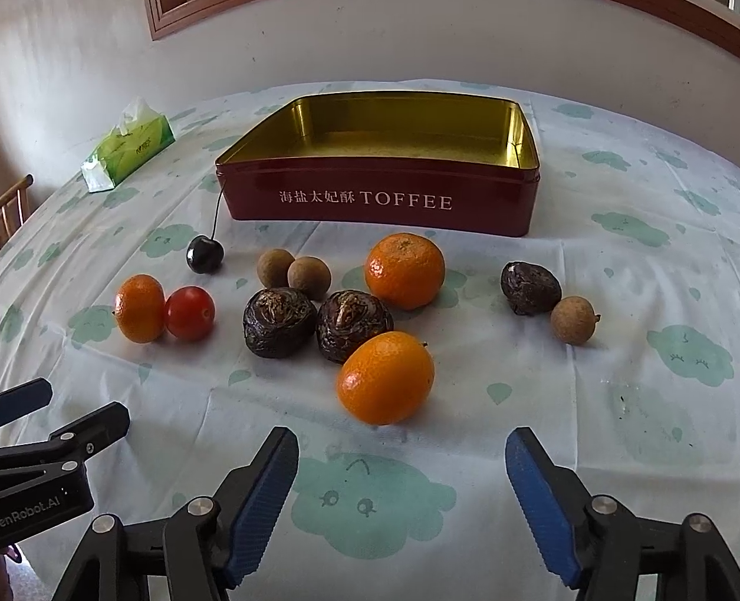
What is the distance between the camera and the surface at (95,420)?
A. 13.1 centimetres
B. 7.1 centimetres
A
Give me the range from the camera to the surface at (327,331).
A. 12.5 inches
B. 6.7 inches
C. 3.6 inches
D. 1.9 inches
B
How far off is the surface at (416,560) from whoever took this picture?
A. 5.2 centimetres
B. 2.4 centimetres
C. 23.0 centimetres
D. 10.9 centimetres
D
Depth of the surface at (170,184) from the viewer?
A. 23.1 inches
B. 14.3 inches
B
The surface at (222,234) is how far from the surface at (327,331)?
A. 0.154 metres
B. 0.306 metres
A
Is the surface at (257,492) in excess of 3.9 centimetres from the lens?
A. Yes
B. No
A
